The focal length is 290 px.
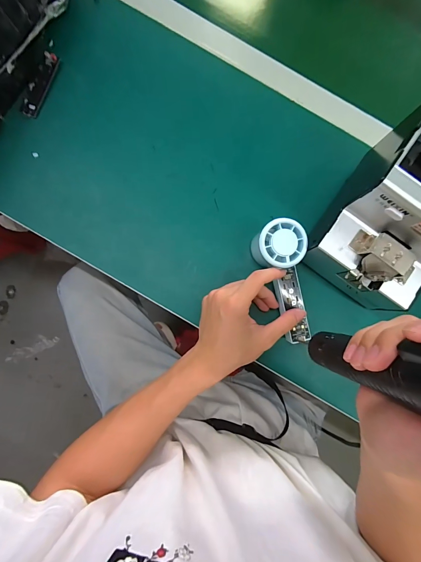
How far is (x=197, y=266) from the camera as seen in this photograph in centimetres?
39.6

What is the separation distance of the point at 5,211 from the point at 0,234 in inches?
31.03

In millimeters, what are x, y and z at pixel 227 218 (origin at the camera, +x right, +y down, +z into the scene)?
(24, -86, 404)

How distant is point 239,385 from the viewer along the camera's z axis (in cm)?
53.2

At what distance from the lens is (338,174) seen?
0.410 m

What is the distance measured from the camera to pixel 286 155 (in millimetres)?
416

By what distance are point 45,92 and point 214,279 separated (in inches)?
13.62

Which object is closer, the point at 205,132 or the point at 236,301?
the point at 236,301

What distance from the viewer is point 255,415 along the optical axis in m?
0.475

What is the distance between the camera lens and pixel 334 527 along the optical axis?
0.282 metres

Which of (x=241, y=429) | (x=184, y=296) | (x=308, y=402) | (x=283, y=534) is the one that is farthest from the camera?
(x=308, y=402)

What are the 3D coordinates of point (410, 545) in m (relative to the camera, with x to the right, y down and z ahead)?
(0.177, 0.233, 0.257)

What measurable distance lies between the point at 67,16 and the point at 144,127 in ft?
0.633

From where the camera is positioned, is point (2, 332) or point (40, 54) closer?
point (40, 54)

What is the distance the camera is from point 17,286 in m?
1.075

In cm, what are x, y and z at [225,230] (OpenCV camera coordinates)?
(2.0, -6.9, 40.2)

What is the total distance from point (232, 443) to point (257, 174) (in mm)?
361

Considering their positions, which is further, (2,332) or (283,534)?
(2,332)

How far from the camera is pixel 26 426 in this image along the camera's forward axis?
1070mm

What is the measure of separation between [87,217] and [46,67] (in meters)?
0.215

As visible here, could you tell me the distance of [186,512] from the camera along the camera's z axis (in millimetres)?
256

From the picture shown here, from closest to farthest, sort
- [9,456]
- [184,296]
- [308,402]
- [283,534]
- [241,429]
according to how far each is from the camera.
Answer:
[283,534] < [184,296] < [241,429] < [308,402] < [9,456]

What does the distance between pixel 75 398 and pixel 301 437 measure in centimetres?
92.2
